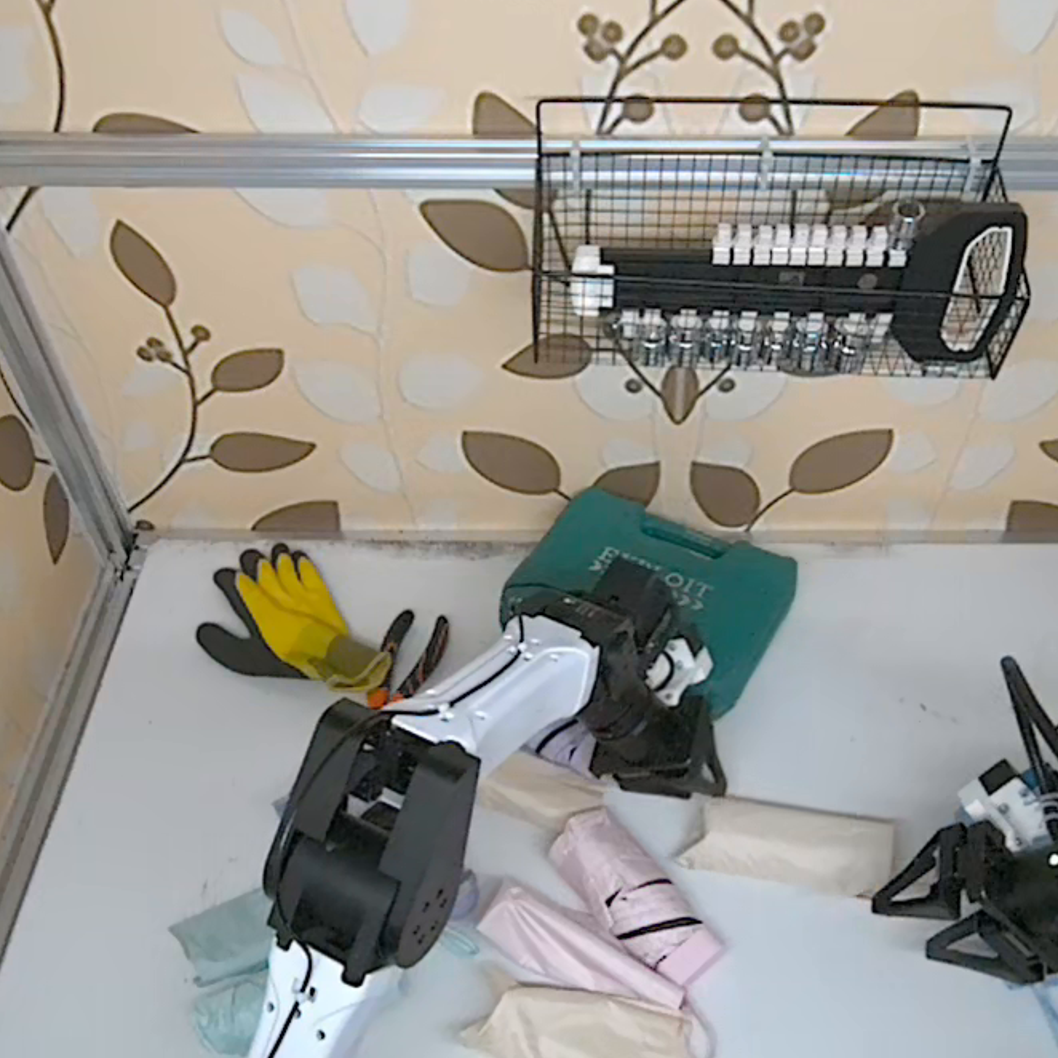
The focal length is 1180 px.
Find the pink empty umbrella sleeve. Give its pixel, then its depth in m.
(540, 945), 0.907 m
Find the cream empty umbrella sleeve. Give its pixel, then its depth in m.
(588, 1030), 0.882 m
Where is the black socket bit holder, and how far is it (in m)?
(954, 280), 0.853 m
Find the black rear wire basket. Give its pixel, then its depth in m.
(718, 237), 0.823 m
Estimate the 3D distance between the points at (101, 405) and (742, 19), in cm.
69.1
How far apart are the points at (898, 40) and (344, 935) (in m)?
0.748
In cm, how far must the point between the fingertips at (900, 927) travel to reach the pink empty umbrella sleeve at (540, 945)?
27.1
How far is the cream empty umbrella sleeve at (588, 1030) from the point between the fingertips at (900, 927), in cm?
24.3
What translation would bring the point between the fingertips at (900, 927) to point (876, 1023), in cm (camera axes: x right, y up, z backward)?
-0.6, -8.6, -5.1
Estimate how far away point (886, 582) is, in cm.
121.6
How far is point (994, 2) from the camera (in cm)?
86.5
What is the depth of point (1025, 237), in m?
0.829
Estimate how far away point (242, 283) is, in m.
1.041
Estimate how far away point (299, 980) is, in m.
0.641
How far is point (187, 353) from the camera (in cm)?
109.6
